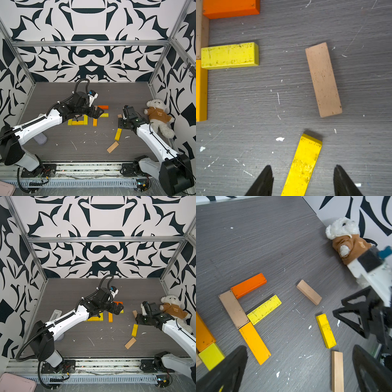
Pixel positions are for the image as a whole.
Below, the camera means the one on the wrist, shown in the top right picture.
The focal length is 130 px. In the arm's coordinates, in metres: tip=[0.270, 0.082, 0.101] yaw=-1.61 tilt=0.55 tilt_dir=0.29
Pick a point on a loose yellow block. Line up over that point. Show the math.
Loose yellow block: pixel (308, 151)
Going straight down, the gripper lands at: (318, 141)
Gap right in the picture ≈ -0.013 m
Gap up in the picture ≈ -0.013 m
Picture right, in the arm's axes = (cos(yaw), sin(yaw)) = (cos(-1.61), sin(-1.61)) = (-0.039, -0.999)
Picture up, in the arm's axes = (-sin(yaw), cos(yaw)) = (0.999, -0.039)
Move = gap right × picture right + gap up × picture up = -0.013 × (-0.039, -0.999) + (-0.013) × (0.999, -0.039) = (-0.012, 0.013) m
New position = tip + move = (0.270, 0.082) + (-0.012, 0.013) = (0.258, 0.095) m
Length of the move = √((-0.012)² + 0.013²) = 0.018 m
Lined up to begin with (within 0.02 m)? 0.018 < 0.02, so yes
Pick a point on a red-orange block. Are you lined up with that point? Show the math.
Red-orange block: pixel (231, 2)
Going straight down, the gripper lands at: (318, 141)
Gap right in the picture ≈ -0.132 m
Gap up in the picture ≈ 0.191 m
Picture right, in the arm's axes = (cos(yaw), sin(yaw)) = (cos(-1.61), sin(-1.61)) = (-0.039, -0.999)
Picture up, in the arm's axes = (-sin(yaw), cos(yaw)) = (0.999, -0.039)
Move = gap right × picture right + gap up × picture up = -0.132 × (-0.039, -0.999) + 0.191 × (0.999, -0.039) = (0.196, 0.124) m
New position = tip + move = (0.270, 0.082) + (0.196, 0.124) = (0.466, 0.206) m
Length of the move = √(0.196² + 0.124²) = 0.232 m
Lined up (within 0.02 m)? 0.232 ≥ 0.02, so no
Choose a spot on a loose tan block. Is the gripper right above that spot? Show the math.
Loose tan block: pixel (323, 80)
Going straight down, the gripper lands at: (318, 141)
Gap right in the picture ≈ 0.008 m
Gap up in the picture ≈ 0.076 m
Picture right, in the arm's axes = (cos(yaw), sin(yaw)) = (cos(-1.61), sin(-1.61)) = (-0.039, -0.999)
Picture up, in the arm's axes = (-sin(yaw), cos(yaw)) = (0.999, -0.039)
Move = gap right × picture right + gap up × picture up = 0.008 × (-0.039, -0.999) + 0.076 × (0.999, -0.039) = (0.076, -0.011) m
New position = tip + move = (0.270, 0.082) + (0.076, -0.011) = (0.346, 0.071) m
Length of the move = √(0.076² + (-0.011)²) = 0.077 m
Lined up (within 0.02 m)? 0.077 ≥ 0.02, so no
